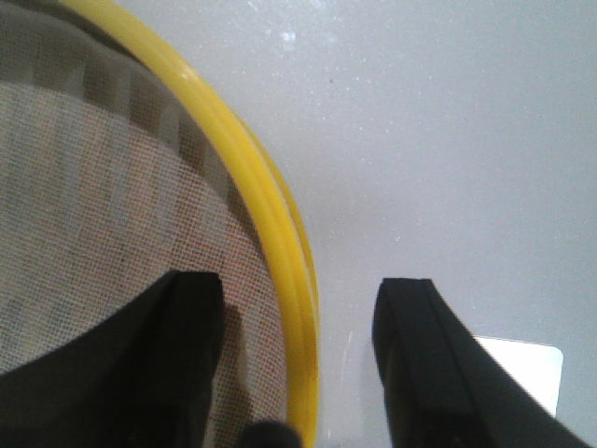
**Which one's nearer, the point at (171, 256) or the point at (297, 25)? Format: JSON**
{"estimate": "point at (171, 256)"}

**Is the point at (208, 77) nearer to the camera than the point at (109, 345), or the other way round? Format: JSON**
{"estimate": "point at (109, 345)"}

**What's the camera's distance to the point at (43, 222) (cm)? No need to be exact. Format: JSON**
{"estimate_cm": 15}

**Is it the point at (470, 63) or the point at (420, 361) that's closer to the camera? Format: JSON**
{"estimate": "point at (420, 361)"}

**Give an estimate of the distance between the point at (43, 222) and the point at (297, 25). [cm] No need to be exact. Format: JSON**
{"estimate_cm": 11}

